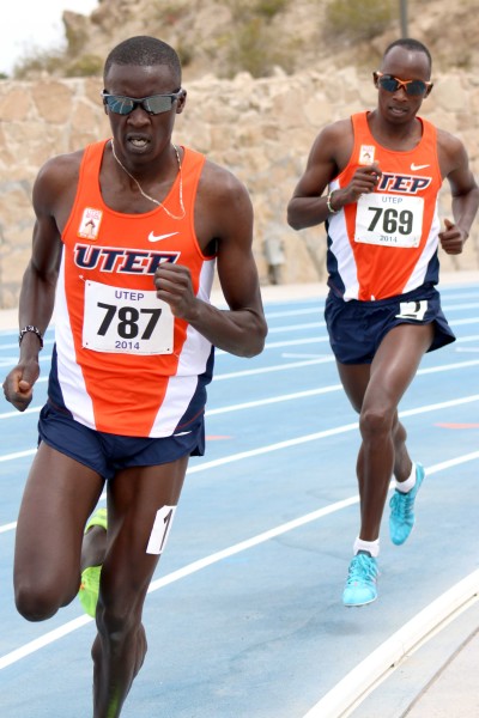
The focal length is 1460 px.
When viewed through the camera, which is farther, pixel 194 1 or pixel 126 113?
pixel 194 1

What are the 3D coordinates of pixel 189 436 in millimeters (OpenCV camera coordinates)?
(-146, 227, 4281)

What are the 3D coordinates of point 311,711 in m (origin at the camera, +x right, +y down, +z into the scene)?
(0.21, 1.04, 4.32)

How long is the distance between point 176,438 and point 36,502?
48 centimetres

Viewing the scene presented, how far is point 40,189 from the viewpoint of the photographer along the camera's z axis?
4.28m

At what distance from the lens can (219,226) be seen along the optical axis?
13.7 ft

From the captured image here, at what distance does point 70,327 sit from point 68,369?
0.40 feet

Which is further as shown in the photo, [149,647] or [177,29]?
[177,29]

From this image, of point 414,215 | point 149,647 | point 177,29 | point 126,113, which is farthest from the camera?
point 177,29

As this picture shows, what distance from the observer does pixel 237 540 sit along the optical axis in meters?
6.79

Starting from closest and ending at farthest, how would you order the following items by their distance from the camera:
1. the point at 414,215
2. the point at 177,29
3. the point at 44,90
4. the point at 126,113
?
the point at 126,113 < the point at 414,215 < the point at 44,90 < the point at 177,29

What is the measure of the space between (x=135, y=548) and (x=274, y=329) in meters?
12.4

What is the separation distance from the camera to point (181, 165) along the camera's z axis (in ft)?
13.9

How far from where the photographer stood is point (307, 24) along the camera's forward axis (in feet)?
184

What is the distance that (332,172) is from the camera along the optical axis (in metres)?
6.45

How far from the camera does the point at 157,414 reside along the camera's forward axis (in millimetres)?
4203

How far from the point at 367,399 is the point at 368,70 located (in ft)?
108

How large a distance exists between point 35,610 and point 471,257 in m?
21.1

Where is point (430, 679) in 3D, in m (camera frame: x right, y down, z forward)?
(0.60, 1.01, 4.58)

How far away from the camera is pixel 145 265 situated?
4.09m

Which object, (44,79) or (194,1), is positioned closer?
(44,79)

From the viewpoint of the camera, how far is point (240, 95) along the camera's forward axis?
22.4 meters

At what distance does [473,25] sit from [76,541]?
50855mm
